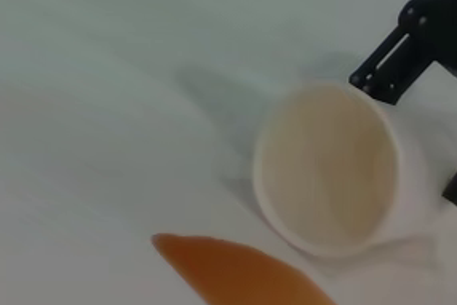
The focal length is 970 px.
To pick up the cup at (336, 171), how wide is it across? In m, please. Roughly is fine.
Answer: 0.08
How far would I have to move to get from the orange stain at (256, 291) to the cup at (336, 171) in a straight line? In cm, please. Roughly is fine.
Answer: 8
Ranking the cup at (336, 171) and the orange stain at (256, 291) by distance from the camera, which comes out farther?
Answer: cup
